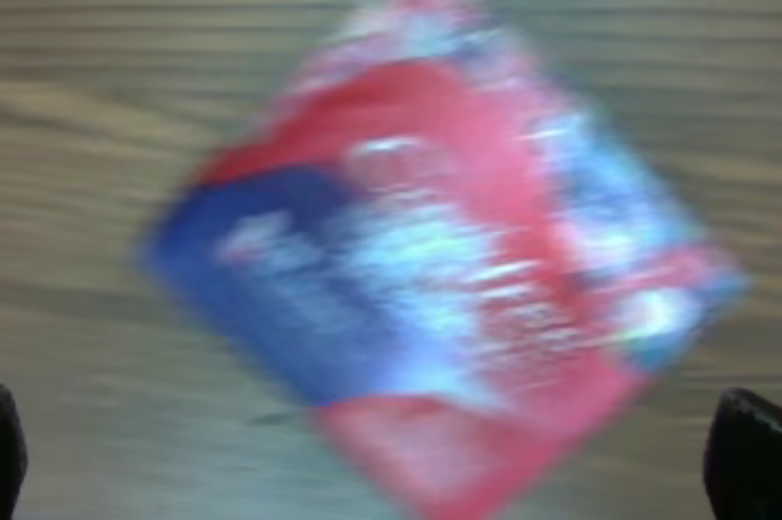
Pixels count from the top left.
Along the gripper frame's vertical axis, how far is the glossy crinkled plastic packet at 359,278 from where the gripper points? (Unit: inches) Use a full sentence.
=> The up/down offset of the glossy crinkled plastic packet at 359,278 from the tool axis, in the tool frame, is 1.4 in down.
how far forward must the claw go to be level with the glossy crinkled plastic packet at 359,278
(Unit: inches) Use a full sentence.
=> Measured along the approach axis, the fingertips are short of the glossy crinkled plastic packet at 359,278 by 3.6 in.
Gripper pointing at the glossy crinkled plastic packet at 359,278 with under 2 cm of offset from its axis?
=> no
